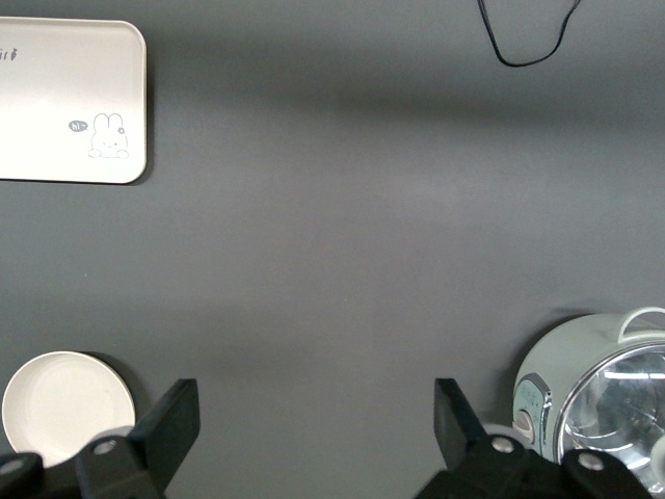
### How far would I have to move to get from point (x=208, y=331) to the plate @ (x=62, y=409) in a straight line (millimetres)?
Around 262 millimetres.

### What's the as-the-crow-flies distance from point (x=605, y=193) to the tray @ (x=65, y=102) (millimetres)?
approx 772 millimetres

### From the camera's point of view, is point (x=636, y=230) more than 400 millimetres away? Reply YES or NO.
YES

